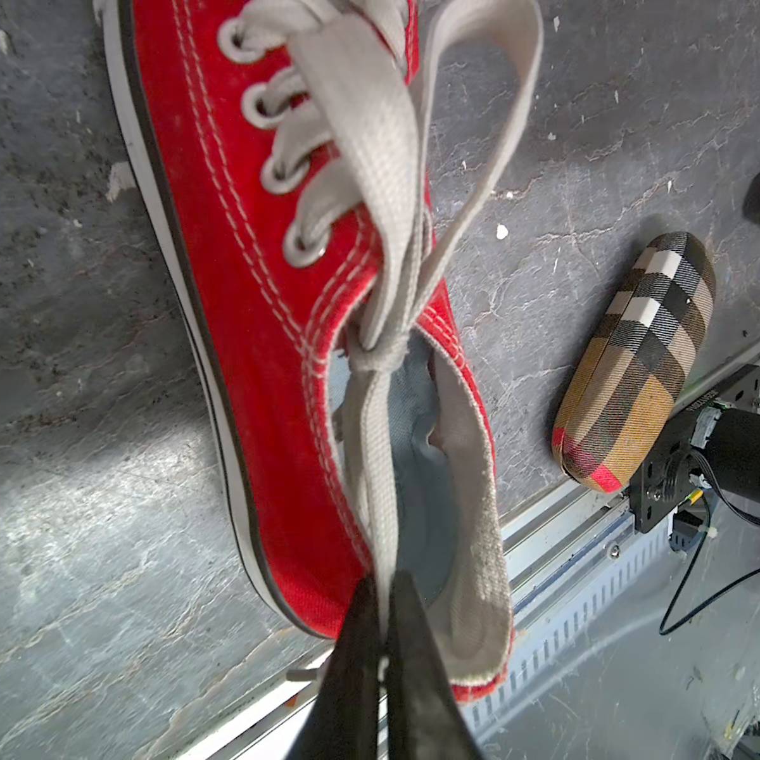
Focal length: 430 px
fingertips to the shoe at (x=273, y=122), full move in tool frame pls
Left 0.9 inches, up 3.5 inches, forward 1.4 inches
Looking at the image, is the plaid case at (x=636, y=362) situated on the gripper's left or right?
Right
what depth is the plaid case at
Roughly 9.4 inches
